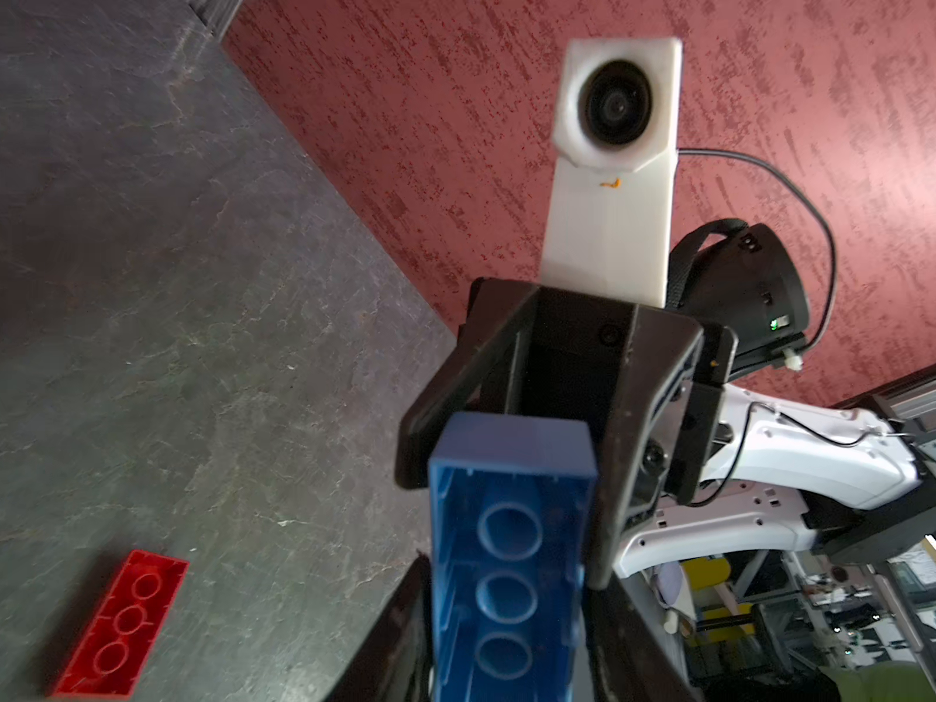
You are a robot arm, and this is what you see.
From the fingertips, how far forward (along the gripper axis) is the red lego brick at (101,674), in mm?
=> 49 mm
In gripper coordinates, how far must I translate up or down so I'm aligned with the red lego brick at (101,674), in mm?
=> down 147 mm
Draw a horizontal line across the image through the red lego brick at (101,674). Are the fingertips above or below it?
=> above
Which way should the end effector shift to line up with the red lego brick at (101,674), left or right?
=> left
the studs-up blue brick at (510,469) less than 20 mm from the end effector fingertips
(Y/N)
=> N
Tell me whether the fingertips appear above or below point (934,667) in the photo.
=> above
